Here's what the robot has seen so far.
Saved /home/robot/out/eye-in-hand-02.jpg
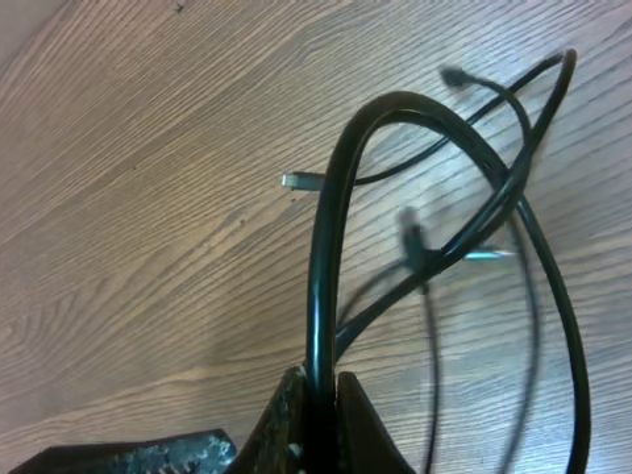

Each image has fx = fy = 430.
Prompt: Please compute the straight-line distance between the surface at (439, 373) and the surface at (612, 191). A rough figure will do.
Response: 7 inches

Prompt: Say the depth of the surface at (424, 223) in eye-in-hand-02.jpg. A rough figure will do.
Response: 12 inches

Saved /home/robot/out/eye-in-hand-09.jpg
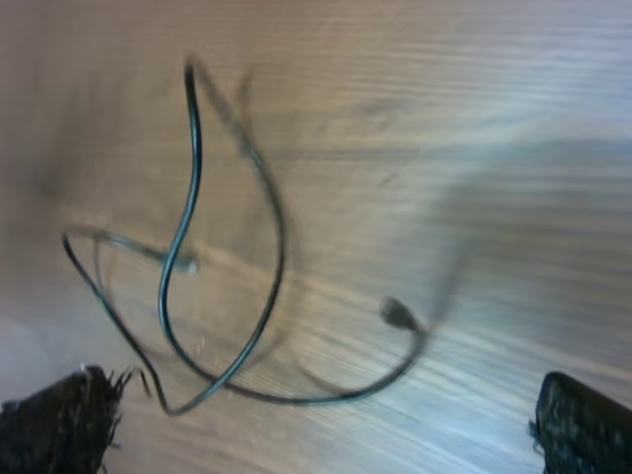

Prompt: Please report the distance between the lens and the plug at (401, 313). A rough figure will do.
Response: 11 inches

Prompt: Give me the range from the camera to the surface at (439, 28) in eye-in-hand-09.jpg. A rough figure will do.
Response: 9 inches

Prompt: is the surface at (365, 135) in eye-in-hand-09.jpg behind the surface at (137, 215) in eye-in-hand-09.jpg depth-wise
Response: nope

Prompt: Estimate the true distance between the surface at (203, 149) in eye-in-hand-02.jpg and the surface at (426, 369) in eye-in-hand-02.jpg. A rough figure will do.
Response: 10 inches

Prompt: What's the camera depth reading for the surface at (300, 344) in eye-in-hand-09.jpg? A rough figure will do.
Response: 12 inches

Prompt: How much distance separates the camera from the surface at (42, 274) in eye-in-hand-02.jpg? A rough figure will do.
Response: 19 inches

